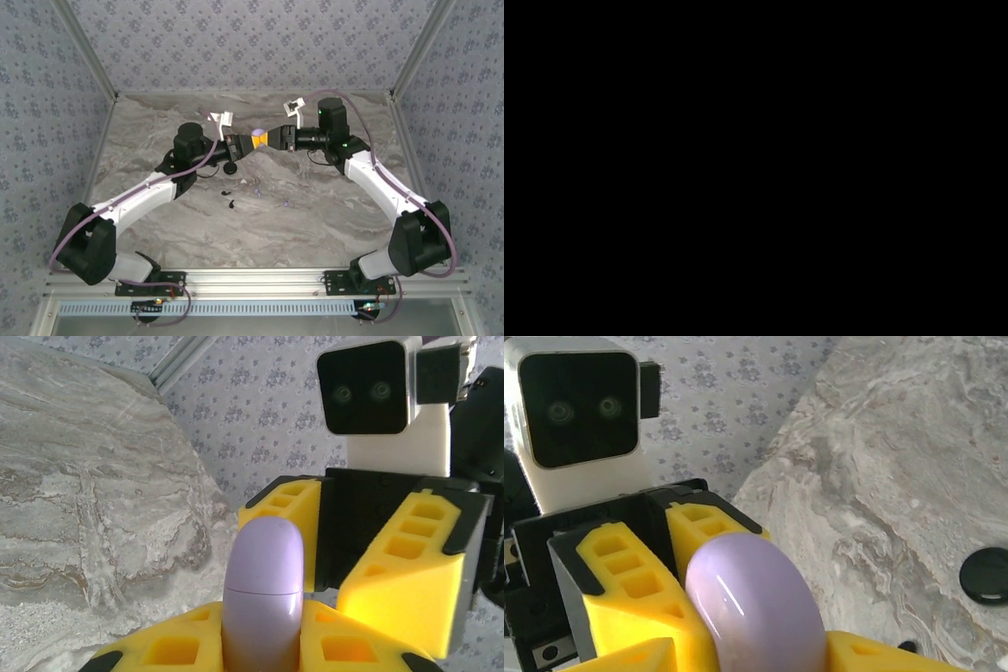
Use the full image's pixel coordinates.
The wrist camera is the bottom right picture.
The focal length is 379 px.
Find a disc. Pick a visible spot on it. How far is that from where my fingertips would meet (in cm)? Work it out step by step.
Where the fingertips would meet: at (748, 651), depth ≈ 9.4 cm
Disc: at (757, 625), depth ≈ 8.0 cm
Forward = object depth − fingertip depth = 8.0 − 9.4 = -1.4 cm
Right of the fingertips ≈ 0.2 cm
Down from the fingertips ≈ -1.1 cm
Distance = √(forward² + right² + down²) = √((-1.4)² + 0.2² + (-1.1)²) = 1.8 cm
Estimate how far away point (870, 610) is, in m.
0.391
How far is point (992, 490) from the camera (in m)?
0.345
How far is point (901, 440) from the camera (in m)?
0.460
